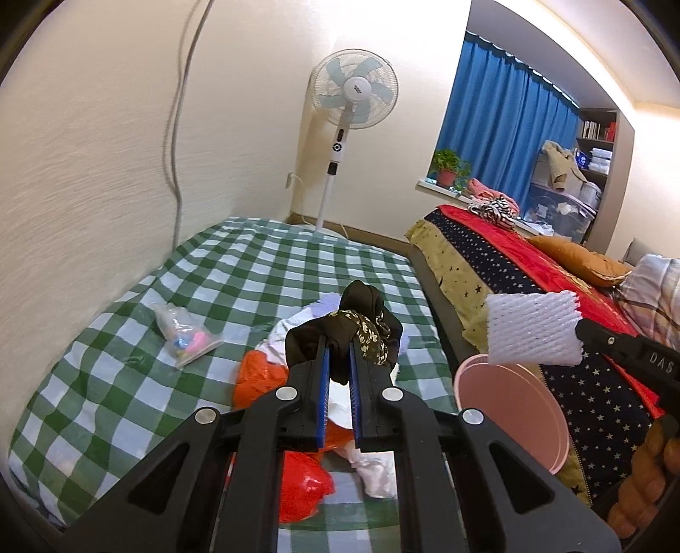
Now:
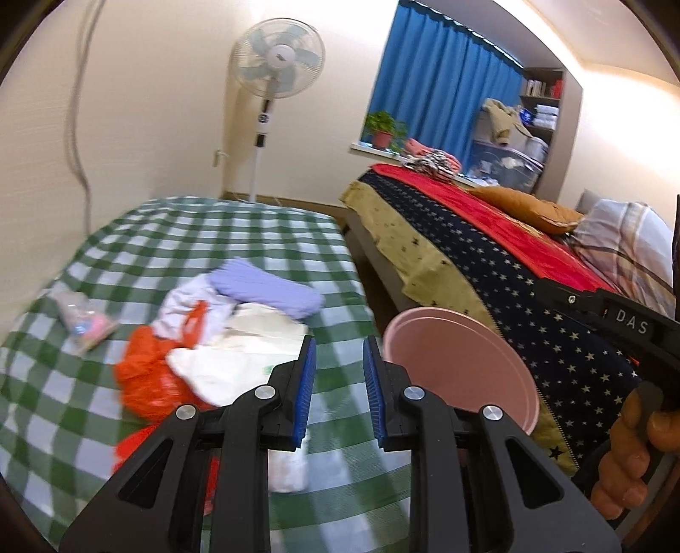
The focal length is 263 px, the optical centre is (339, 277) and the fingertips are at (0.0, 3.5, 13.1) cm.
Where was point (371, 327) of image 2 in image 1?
[446, 369]
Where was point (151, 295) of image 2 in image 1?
[251, 319]
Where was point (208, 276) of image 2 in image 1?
[311, 309]
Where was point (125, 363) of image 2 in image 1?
[251, 387]
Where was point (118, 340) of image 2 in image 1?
[220, 357]
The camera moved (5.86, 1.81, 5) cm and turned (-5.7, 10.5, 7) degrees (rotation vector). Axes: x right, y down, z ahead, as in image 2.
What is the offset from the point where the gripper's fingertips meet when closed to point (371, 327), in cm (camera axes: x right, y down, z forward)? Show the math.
Same point in image 1: (446, 369)
Lens distortion: too large to triangulate
Depth by eye ≈ 30.2 cm
Right of the camera = (x - centre x) × depth / focal length = (371 - 339) × 30.2 / 263 = 3.7 cm
Down from the camera = (y - centre y) × depth / focal length = (327 - 277) × 30.2 / 263 = 5.7 cm
From the fingertips = (right, down, depth) - fingertips = (3.7, 5.7, 30.2) - (0.0, 3.5, 13.1) = (3.7, 2.2, 17.1) cm
Between the fingers? no
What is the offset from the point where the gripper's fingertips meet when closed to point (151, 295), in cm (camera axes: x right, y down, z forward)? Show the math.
Same point in image 1: (251, 319)
Lens distortion: too large to triangulate
Depth by eye ≈ 25.3 cm
Right of the camera ≈ -22.4 cm
Down from the camera ≈ 2.1 cm
From the fingertips = (right, down, depth) - fingertips = (-22.4, 2.1, 25.3) - (0.0, 3.5, 13.1) = (-22.4, -1.4, 12.2) cm
Between the fingers? no
